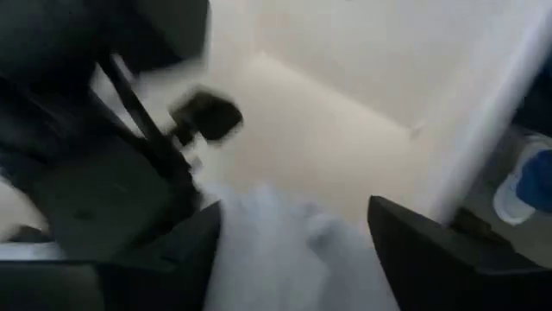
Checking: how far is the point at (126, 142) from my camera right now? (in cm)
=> About 13.5 cm
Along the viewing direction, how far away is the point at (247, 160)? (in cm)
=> About 38.4 cm
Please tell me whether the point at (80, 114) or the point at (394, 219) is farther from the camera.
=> The point at (80, 114)
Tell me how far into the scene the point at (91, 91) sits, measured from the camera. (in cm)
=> About 13.4 cm
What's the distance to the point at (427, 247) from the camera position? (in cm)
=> About 6.8 cm
